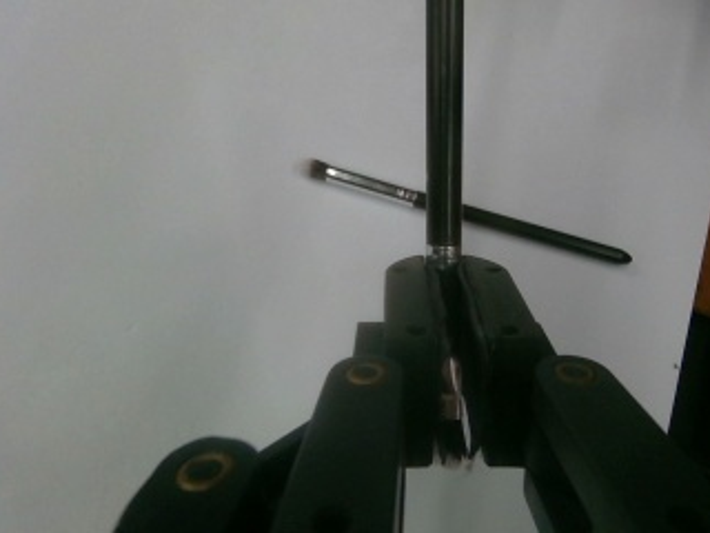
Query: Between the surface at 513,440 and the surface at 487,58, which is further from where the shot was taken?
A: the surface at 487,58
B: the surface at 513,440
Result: A: the surface at 487,58
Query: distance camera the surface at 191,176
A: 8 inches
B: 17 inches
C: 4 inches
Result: A: 8 inches
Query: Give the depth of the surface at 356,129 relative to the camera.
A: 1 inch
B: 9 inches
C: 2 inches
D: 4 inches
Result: B: 9 inches
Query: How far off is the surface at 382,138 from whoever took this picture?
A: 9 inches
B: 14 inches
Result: A: 9 inches
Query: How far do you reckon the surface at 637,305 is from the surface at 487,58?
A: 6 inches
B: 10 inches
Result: A: 6 inches
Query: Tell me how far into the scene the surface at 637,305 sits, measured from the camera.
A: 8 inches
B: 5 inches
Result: A: 8 inches
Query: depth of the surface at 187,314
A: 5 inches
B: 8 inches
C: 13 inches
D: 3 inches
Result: B: 8 inches
